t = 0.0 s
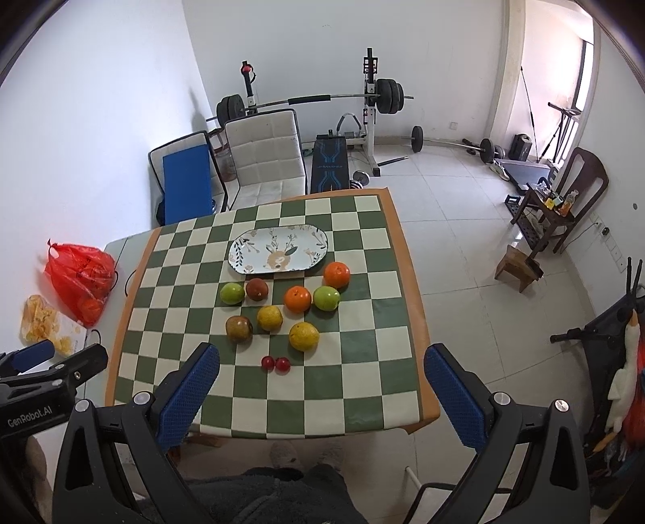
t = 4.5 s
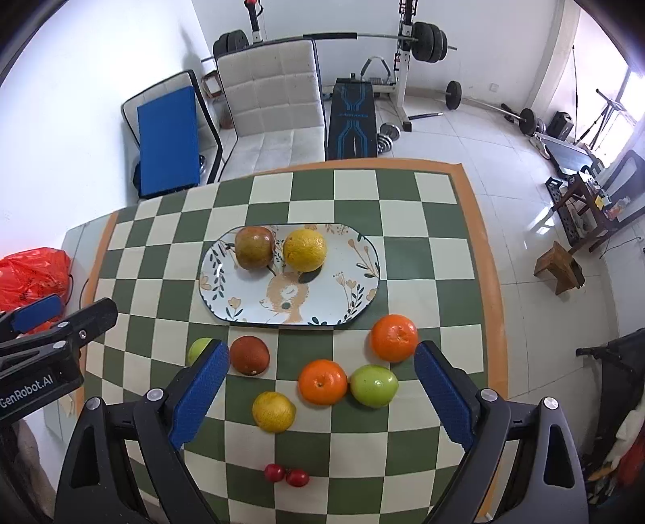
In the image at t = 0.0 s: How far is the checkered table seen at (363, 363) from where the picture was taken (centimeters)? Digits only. 50.1
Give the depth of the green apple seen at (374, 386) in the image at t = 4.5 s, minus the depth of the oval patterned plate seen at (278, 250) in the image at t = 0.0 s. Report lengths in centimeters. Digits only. -40.4
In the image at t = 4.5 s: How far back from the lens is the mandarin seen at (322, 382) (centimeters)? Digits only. 28.3
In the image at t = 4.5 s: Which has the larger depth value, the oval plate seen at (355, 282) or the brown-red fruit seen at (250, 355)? oval plate
